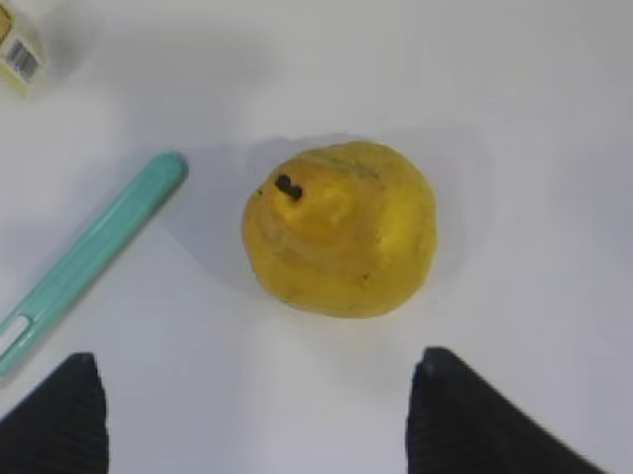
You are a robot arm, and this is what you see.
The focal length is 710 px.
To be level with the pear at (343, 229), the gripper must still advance 0.107 metres.
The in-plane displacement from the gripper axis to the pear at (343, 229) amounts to 0.032 metres to the right and 0.024 metres down.
